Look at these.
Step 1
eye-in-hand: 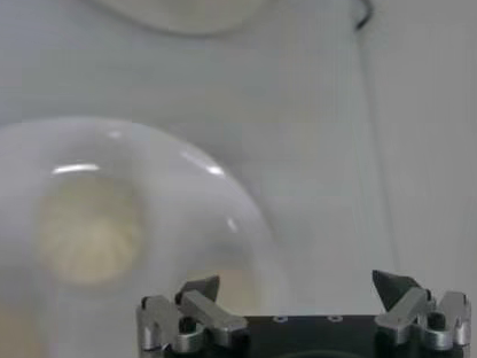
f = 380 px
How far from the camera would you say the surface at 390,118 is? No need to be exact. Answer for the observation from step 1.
50 cm
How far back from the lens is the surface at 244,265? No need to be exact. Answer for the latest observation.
36 cm
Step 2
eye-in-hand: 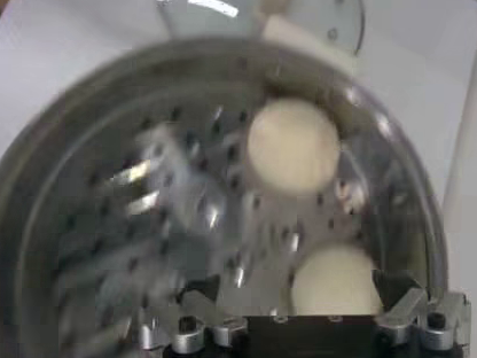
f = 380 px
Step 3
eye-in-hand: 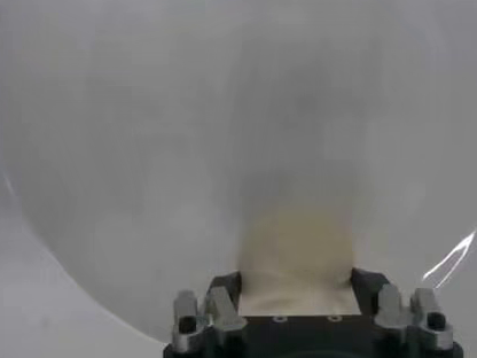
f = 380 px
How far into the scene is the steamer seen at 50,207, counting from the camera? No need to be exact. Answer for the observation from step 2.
27 cm
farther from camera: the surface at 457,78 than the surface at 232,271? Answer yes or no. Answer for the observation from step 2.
yes
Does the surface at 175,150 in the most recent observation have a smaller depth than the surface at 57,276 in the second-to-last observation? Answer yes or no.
yes
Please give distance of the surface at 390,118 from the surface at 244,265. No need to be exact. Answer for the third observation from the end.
30 cm
